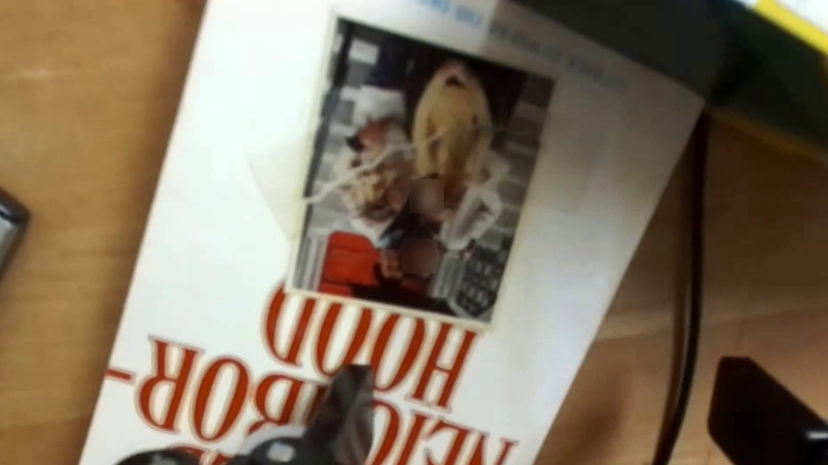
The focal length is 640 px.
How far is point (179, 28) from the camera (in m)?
0.140
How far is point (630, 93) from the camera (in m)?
0.155
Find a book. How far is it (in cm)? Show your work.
Location: (424, 150)
Edge pixels: (135, 268), (566, 390)
Size in the image = √((566 − 135)² + (390 − 268)²) = 448 px
Real size ≈ 11.4 cm
Depth = focal length × real size ÷ size in the image = 640 × 11.4 ÷ 448 = 16.3 cm
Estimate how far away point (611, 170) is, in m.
0.161
